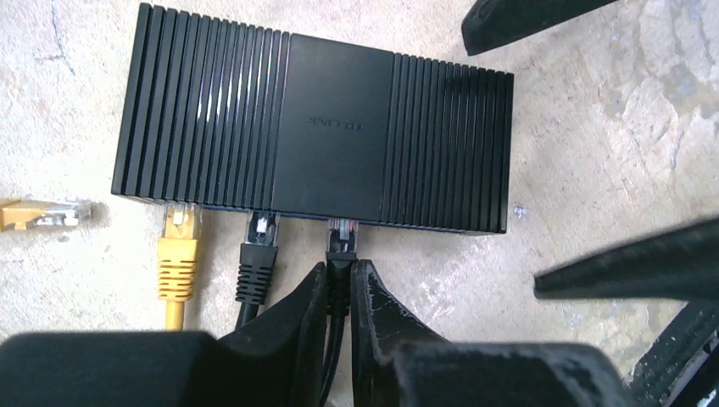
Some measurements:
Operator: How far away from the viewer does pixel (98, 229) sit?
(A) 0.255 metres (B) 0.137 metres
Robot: (B) 0.137 metres
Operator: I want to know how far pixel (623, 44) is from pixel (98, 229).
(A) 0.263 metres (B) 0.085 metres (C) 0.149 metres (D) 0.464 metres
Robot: (A) 0.263 metres
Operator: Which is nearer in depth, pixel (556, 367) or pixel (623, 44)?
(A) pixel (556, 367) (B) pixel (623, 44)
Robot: (A) pixel (556, 367)
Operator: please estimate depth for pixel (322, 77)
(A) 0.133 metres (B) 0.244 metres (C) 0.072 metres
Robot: (A) 0.133 metres
